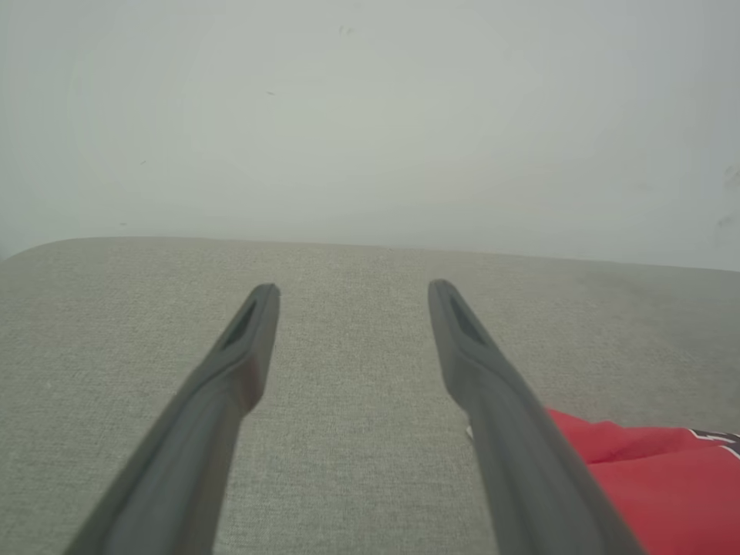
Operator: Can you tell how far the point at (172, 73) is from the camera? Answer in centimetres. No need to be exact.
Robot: About 54 cm from the camera.
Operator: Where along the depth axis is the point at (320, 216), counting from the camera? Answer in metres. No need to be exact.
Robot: About 0.66 m.
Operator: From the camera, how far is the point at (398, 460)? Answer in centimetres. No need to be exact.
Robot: 24 cm or so.
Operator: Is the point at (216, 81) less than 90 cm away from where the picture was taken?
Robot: yes
